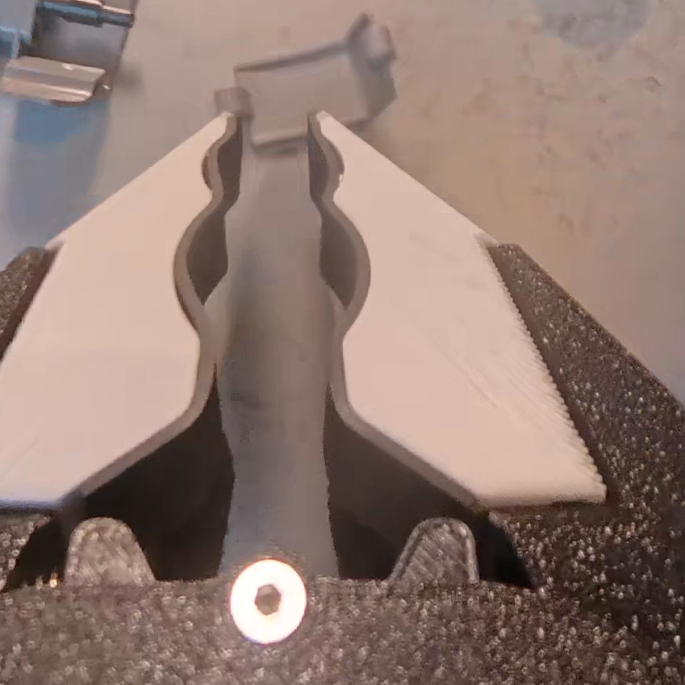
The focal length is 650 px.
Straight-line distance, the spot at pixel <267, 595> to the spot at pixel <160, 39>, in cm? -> 14.6
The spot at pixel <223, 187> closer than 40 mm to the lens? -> no
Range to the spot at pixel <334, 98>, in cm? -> 16.4
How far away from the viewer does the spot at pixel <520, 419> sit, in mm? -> 77
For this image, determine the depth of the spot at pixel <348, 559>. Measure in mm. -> 163
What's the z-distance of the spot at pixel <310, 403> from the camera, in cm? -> 16.2
